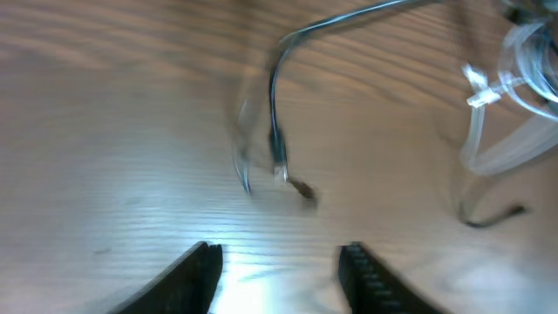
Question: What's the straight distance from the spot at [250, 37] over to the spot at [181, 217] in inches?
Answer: 6.7

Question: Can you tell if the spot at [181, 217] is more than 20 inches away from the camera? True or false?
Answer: False.

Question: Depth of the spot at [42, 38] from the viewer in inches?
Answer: 8.0

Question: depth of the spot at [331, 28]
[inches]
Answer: 10.3

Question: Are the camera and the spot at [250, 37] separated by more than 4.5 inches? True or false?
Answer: True.

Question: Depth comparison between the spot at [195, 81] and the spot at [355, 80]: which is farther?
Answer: spot at [355, 80]

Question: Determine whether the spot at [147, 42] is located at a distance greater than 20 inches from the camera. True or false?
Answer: False.

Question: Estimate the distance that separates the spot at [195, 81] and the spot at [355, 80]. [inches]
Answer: 5.9

